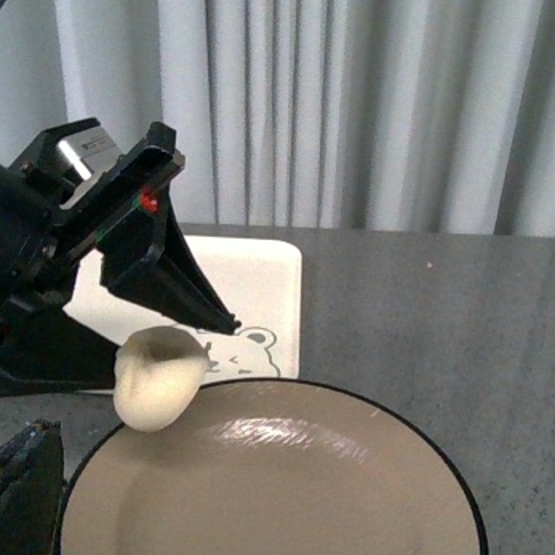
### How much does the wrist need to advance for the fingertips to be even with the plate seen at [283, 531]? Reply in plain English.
The along-axis distance from the fingertips to the plate seen at [283, 531] works out to 17.2 centimetres.

